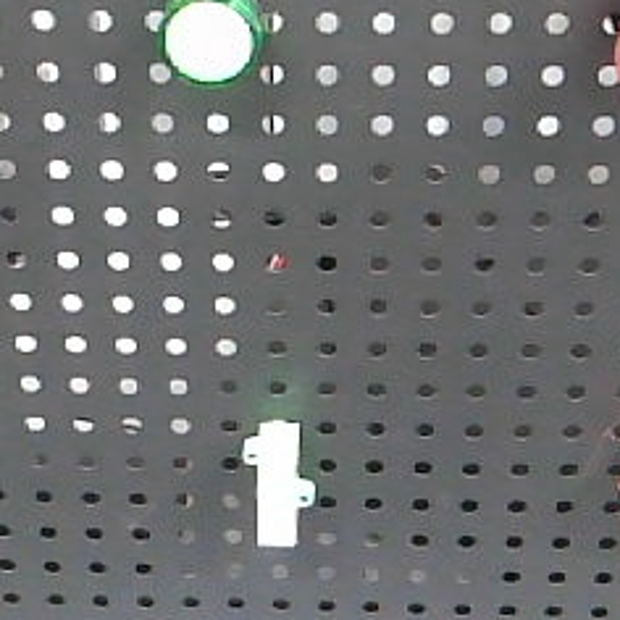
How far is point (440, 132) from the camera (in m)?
0.371
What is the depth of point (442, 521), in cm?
43.5
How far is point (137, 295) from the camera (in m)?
0.398
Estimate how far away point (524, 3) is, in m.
0.351
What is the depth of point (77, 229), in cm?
38.9
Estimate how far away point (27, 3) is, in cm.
35.6
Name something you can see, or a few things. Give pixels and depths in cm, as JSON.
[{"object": "green illuminated push button", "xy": [211, 32], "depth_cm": 34.6}, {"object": "black perforated pegboard panel", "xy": [151, 140], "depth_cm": 37.4}]
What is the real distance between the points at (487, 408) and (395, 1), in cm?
14.1
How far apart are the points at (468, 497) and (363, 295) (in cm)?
8.7
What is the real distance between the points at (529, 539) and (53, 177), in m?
0.203
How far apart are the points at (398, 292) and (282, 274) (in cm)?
3.6
